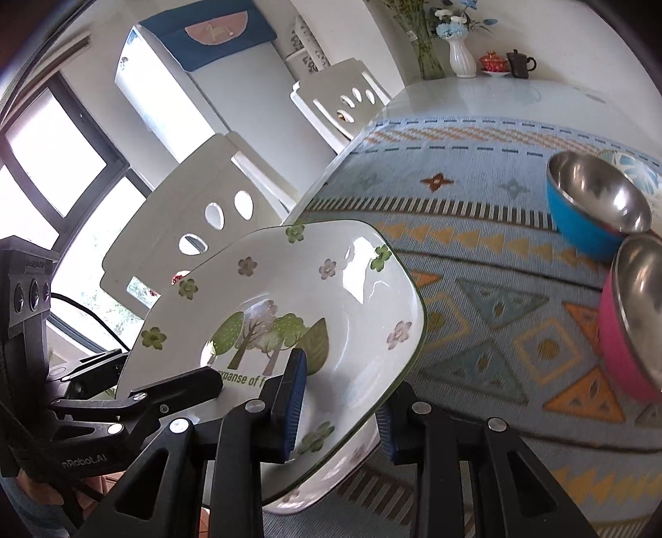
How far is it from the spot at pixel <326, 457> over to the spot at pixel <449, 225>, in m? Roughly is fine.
0.23
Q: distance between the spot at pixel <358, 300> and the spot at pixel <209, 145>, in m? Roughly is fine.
0.39
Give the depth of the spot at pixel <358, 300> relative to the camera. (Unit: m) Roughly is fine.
0.13
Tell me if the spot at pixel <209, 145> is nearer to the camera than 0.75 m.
Yes
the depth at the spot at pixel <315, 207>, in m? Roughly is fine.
0.34
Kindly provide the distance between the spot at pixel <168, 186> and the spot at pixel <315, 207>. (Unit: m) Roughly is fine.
0.23
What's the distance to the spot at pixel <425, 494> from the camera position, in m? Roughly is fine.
0.04
